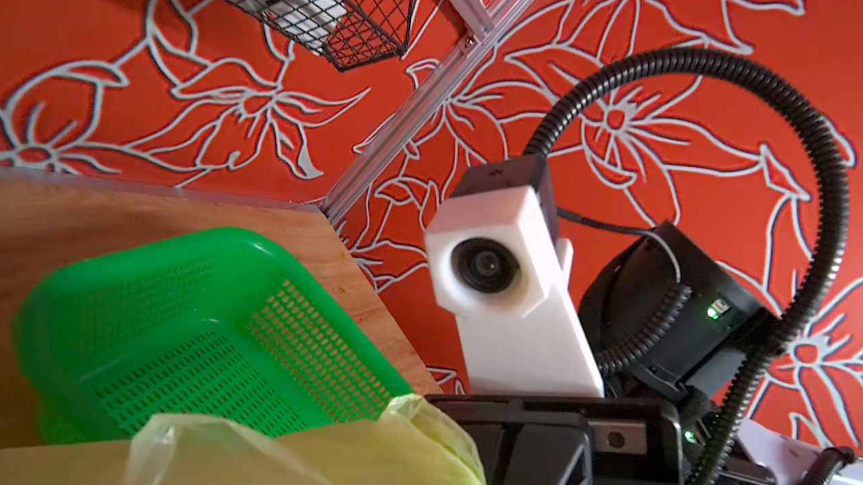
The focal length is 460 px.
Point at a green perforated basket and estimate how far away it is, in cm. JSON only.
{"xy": [182, 340], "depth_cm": 43.0}
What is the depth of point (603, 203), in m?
0.69
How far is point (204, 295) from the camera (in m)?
0.44
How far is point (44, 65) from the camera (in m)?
0.38
